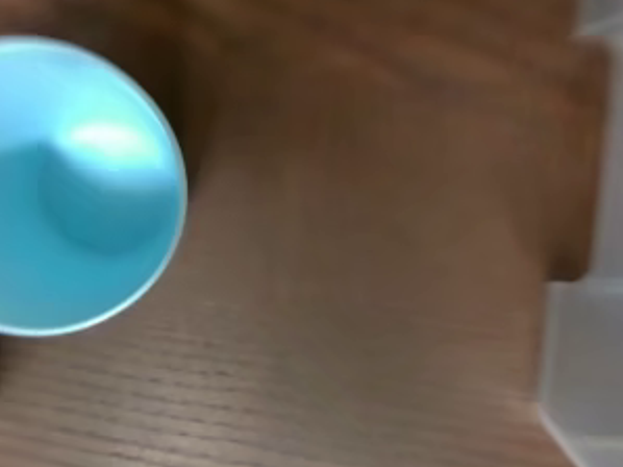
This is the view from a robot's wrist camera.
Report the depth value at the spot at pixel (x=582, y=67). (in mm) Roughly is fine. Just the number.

273

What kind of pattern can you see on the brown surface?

Dark wood-grain streaks

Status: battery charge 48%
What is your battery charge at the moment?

My battery charge is 48%.

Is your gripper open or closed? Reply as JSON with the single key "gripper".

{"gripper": "open"}

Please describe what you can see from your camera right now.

I'm looking down at a brown wood-grain surface, with a round, light blue cup partly cut off at the left edge. Pale, translucent grey parts come in from the right edge. The picture is somewhat blurry, and the middle of the surface is empty.

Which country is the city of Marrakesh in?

Marrakesh is in Morocco.

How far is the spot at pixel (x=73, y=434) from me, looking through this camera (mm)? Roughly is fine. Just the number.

267

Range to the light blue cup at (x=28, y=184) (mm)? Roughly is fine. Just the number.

248

